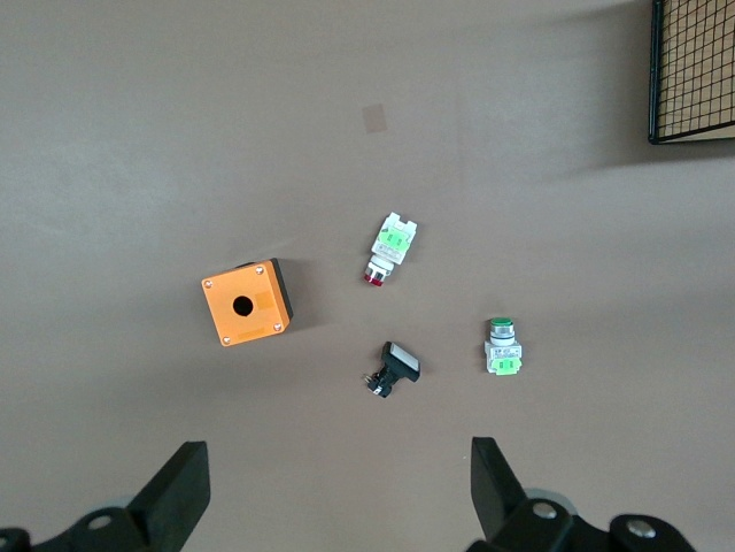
**Question:** State the gripper-frame displacement from the fingertips to the orange box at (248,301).
(A) left: 0.124 meters, up: 0.011 meters, forward: 0.323 meters
(B) right: 0.124 meters, up: 0.011 meters, forward: 0.323 meters
**Answer:** A

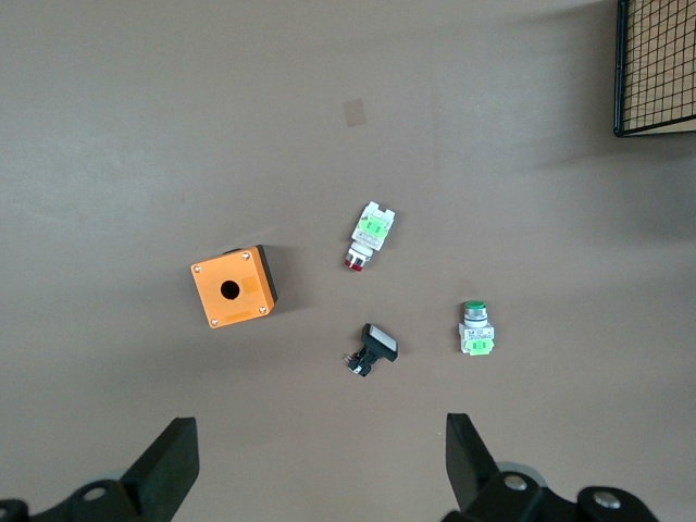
**Question:** State the gripper-frame displacement from the fingertips to the orange box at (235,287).
(A) right: 0.124 meters, up: 0.009 meters, forward: 0.323 meters
(B) left: 0.124 meters, up: 0.009 meters, forward: 0.323 meters
**Answer:** B

